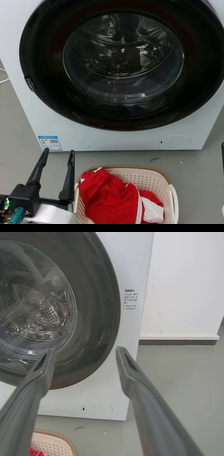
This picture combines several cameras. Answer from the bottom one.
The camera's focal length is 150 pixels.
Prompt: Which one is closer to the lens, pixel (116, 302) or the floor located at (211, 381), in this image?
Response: Pixel (116, 302)

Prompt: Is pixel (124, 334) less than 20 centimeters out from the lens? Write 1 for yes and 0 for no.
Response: 0

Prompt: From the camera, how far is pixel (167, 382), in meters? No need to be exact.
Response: 0.85 meters

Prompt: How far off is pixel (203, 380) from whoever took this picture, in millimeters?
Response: 869 millimeters

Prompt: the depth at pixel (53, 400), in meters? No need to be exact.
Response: 0.56 meters

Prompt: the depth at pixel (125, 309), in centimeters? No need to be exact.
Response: 38 centimeters

